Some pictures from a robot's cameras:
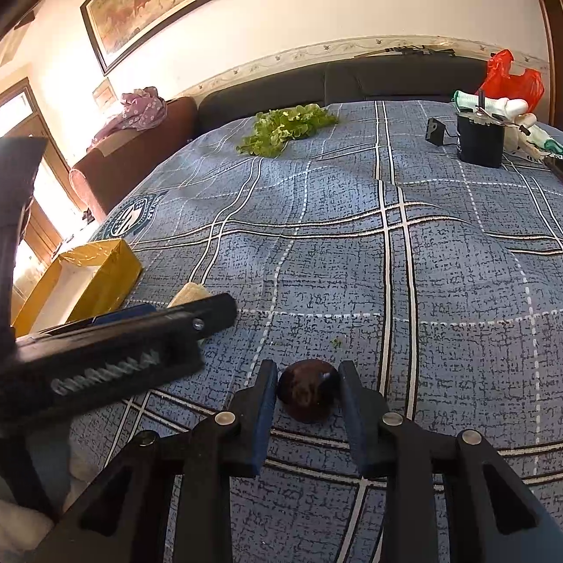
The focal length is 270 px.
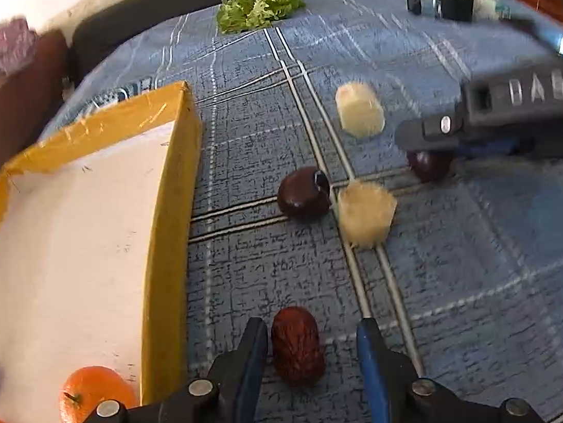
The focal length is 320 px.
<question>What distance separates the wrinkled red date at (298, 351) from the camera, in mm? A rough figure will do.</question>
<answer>roughly 112 mm</answer>
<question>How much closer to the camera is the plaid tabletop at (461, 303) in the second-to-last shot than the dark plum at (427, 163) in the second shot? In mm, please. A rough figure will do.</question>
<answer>24 mm</answer>
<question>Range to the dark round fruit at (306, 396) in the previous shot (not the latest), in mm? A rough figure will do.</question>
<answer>roughly 108 mm</answer>
